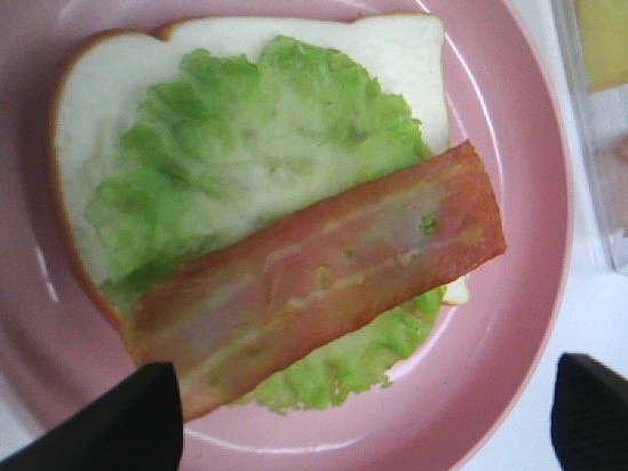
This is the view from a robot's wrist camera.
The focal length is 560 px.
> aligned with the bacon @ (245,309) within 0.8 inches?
no
